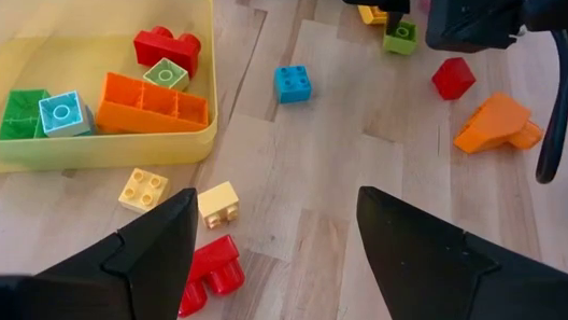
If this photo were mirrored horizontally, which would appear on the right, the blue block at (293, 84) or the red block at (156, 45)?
the red block
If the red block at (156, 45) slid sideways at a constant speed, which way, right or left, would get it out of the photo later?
right
